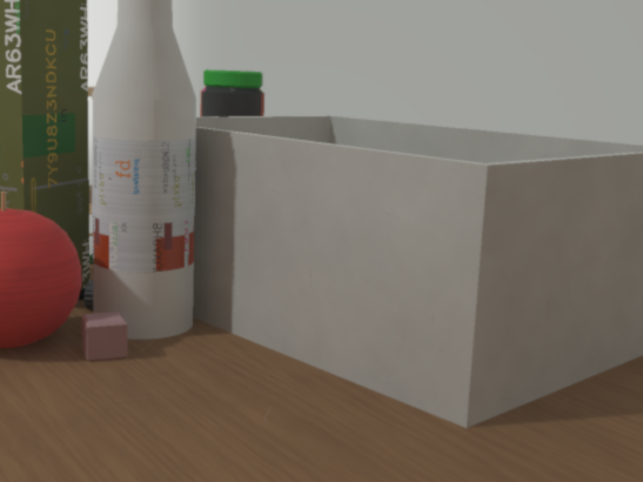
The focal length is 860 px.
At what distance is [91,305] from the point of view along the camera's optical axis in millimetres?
538

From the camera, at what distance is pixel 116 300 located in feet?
1.608

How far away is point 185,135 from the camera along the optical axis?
0.485 meters

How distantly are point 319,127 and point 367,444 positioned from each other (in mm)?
380

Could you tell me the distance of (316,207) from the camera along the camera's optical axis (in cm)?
44.8

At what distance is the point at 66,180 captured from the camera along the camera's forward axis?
0.563m

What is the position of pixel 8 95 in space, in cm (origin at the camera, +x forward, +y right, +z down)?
(51.6, -19.1, -8.9)

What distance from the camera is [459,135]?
24.29 inches

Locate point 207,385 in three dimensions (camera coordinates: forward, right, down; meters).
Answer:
(0.428, -0.057, 0.072)

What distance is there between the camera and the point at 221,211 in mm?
508

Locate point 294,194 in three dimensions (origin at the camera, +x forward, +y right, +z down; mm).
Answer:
(459, -15, -25)

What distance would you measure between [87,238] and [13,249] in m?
0.158

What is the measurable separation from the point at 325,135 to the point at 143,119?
261 millimetres

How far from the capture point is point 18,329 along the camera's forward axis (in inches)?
17.45

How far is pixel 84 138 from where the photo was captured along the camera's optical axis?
1.892 feet

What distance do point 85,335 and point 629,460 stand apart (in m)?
0.275
